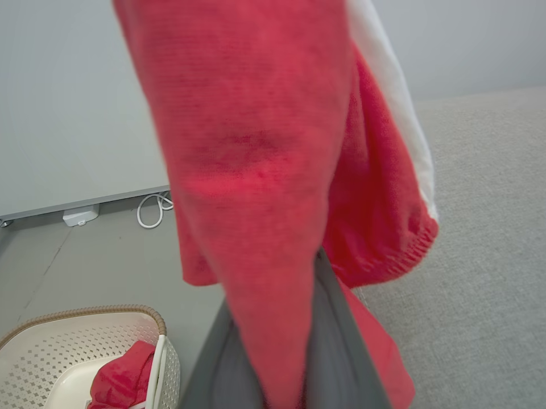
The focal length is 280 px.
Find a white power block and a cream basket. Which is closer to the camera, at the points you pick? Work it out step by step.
White power block: at (79, 216), depth ≈ 84.5 cm
Cream basket: at (79, 313), depth ≈ 44.6 cm
Comparison: 44.6 < 84.5
Closer: cream basket
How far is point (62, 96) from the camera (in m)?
0.620
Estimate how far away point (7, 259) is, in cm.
76.4
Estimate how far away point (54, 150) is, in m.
0.697
